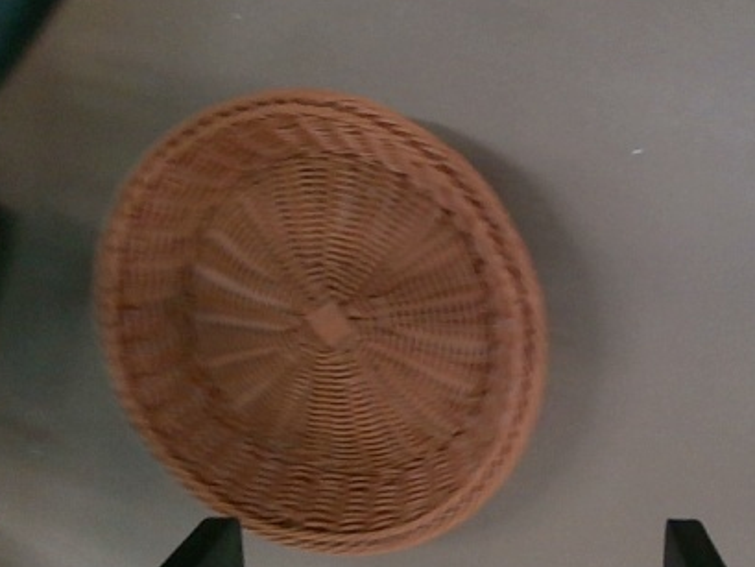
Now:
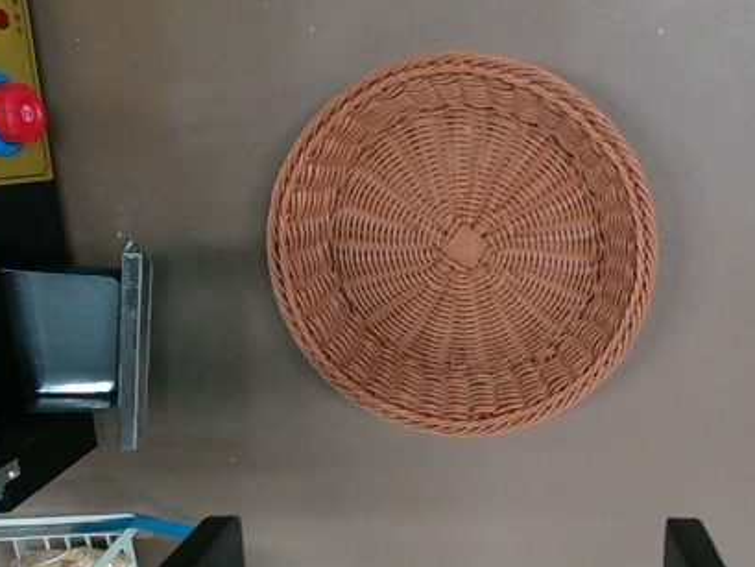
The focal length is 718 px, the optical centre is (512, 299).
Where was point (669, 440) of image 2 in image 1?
out of view
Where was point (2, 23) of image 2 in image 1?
out of view
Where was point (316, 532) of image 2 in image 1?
[101, 562]
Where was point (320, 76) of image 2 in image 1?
[232, 72]
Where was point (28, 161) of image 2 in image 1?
out of view
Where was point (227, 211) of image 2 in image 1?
[96, 187]
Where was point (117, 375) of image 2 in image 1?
out of view
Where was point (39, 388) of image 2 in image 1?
out of view
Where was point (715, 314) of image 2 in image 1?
[604, 502]
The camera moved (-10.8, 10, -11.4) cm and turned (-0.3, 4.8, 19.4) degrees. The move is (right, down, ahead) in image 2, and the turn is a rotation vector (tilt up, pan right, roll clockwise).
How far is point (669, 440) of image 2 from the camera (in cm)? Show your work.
In image 1: out of view, so can't triangulate
Estimated depth: about 63.7 cm
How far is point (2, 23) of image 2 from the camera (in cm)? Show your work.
In image 1: out of view, so can't triangulate
Estimated depth: about 51.0 cm
